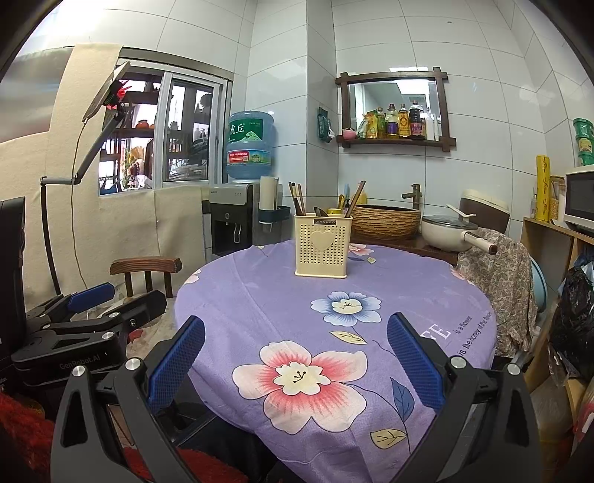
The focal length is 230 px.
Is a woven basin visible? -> yes
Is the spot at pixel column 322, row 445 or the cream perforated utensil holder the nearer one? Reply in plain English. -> the spot at pixel column 322, row 445
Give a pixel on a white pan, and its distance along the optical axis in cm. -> column 449, row 229, 77.6 cm
